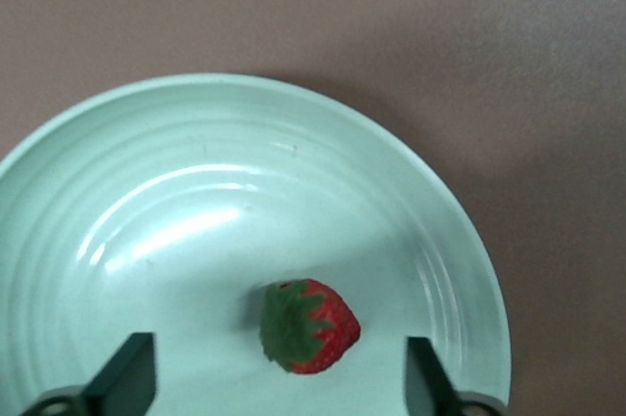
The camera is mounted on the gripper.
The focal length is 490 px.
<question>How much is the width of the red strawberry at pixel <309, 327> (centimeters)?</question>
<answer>The red strawberry at pixel <309, 327>: about 3.4 cm.</answer>
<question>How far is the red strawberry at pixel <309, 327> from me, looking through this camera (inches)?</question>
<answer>Approximately 6.1 in.</answer>
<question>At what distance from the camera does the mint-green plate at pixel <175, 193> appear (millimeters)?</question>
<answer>Depth: 179 mm.</answer>
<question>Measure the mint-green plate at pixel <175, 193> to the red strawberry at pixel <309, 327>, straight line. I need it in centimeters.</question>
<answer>Around 7.0 cm.</answer>
